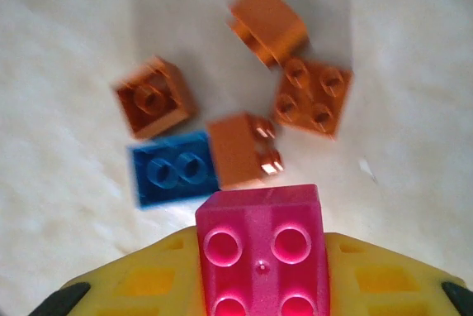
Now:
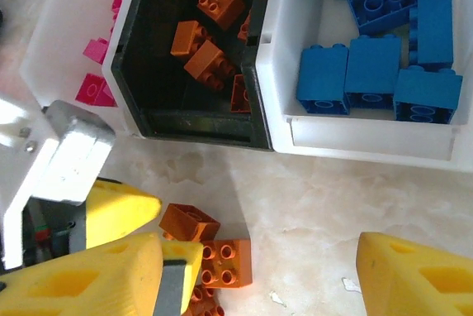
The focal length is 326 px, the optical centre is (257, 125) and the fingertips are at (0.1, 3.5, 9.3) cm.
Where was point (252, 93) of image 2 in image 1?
out of view
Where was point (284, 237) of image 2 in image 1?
[408, 93]
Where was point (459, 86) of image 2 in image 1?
out of view
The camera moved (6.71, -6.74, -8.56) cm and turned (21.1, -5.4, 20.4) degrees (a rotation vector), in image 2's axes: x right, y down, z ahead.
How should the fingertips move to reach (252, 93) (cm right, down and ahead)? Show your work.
In image 1: out of view, so can't triangulate
Depth by eye ≈ 20.1 cm
Right of the camera = (x - centre x) · depth / focal length = (252 - 257) · 20.1 / 326 = -0.3 cm
Down from the camera = (y - centre y) · depth / focal length = (93 - 125) · 20.1 / 326 = -2.0 cm
From the fingertips = (right, down, depth) - fingertips = (-0.3, -2.0, 20.1) - (0.1, 3.5, 9.3) = (-0.4, -5.5, 10.8) cm
Between the fingers? no
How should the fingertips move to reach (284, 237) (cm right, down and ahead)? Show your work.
In image 1: (408, 93)
Lens distortion: small
With the camera's turn undone = (408, 93) rotated by (-21.1, 5.4, -20.4) degrees = (447, 154)
Disparity in x = 447 - 284 = 163 px
Pixels from centre = 447 - 257 = 190 px
Depth = (focal length · move right - pixels from centre · move ahead) / disparity = (326 · 6.71 - 190 · (-8.56)) / 163 = (2187.46 - (-1626.4)) / 163 = 3813.86 / 163 = 23.4 cm
Right of the camera = (x - centre x) · depth / focal length = (284 - 257) · 23.4 / 326 = 1.9 cm
Down from the camera = (y - centre y) · depth / focal length = (237 - 125) · 23.4 / 326 = 8.0 cm
From the fingertips = (right, down, depth) - fingertips = (1.9, 8.0, 23.4) - (0.1, 3.5, 9.3) = (1.8, 4.5, 14.1) cm
Between the fingers? no
